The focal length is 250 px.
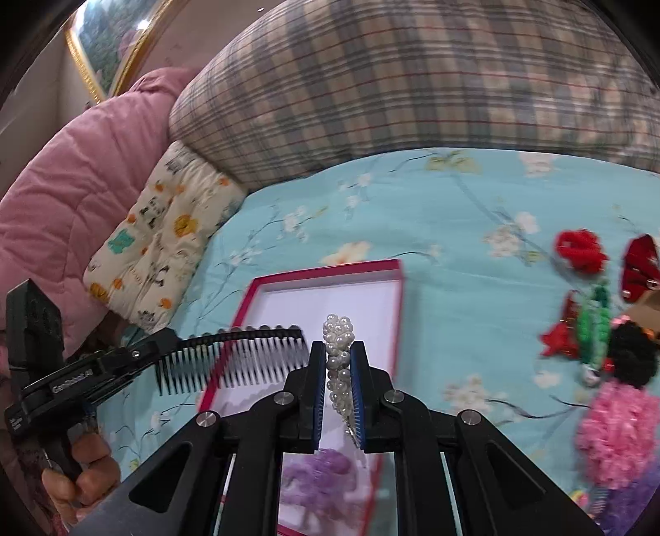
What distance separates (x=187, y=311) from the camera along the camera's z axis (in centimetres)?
44.1

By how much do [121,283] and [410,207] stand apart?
0.572 metres

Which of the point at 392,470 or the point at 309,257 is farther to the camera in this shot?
the point at 309,257

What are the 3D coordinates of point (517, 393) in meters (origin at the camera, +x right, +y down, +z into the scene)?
(0.155, 0.094, 0.161)

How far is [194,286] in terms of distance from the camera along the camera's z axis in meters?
0.489

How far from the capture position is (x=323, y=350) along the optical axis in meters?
0.117

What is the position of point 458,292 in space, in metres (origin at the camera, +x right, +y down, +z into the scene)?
(0.128, 0.010, 0.243)

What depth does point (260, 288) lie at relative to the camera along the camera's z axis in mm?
363

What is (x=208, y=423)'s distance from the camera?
0.064 meters

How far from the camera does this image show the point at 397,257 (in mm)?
300

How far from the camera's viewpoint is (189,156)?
50.6 centimetres

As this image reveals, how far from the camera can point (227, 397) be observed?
0.273 m

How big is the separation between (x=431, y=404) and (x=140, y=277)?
0.579 meters

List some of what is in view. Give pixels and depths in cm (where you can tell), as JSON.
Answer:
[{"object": "purple scrunchie", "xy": [319, 478], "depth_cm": 15.4}, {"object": "plaid pillow", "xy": [412, 95], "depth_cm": 28.5}, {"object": "pink quilt", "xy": [70, 186]}, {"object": "cartoon cushion", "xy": [165, 235], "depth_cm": 50.8}]

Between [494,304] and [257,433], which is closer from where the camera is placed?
[257,433]

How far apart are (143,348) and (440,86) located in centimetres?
45.2

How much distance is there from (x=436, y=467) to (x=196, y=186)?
650 millimetres

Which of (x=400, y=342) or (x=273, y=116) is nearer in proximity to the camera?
(x=400, y=342)
